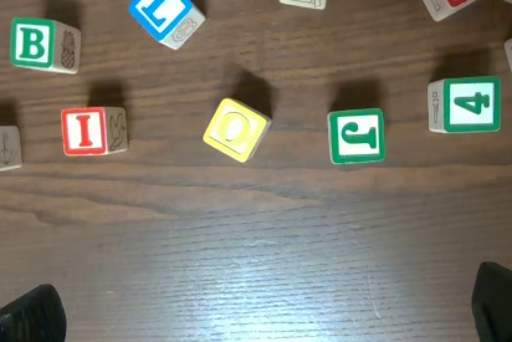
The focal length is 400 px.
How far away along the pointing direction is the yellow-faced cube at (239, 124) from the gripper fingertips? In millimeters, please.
~155 millimeters
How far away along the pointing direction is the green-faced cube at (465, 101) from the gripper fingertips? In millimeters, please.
~144 millimeters
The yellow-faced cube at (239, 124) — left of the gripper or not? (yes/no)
yes
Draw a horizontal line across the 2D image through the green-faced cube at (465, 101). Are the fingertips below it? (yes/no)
yes
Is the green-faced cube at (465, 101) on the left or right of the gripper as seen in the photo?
right
